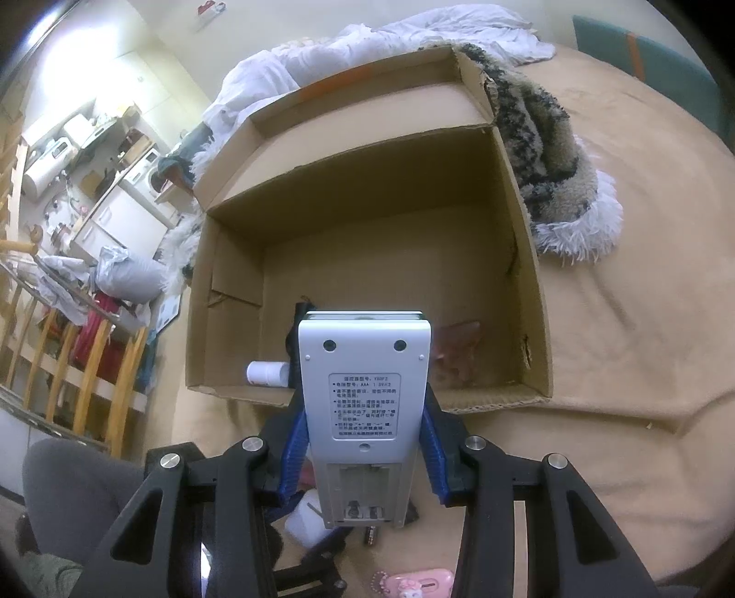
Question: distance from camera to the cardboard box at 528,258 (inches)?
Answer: 5.4

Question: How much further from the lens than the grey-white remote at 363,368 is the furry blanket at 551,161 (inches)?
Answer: 5.4

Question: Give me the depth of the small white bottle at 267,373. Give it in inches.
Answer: 10.7

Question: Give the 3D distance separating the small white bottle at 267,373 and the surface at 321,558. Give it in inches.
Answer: 7.3

